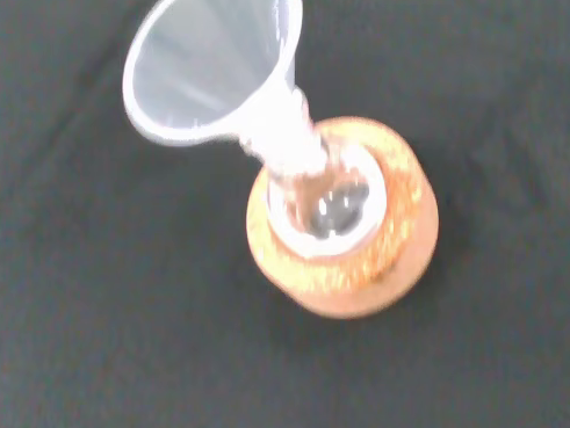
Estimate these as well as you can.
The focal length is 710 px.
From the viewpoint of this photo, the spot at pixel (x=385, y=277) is 0.276 m away.
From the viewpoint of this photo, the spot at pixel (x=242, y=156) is 0.370 m away.
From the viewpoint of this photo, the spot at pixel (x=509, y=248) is 0.291 m away.
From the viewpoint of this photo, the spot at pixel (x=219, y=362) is 0.323 m away.
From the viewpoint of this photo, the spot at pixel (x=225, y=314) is 0.332 m away.
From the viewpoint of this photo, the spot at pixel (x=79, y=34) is 0.467 m away.
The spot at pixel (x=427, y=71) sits 0.346 m from the camera.
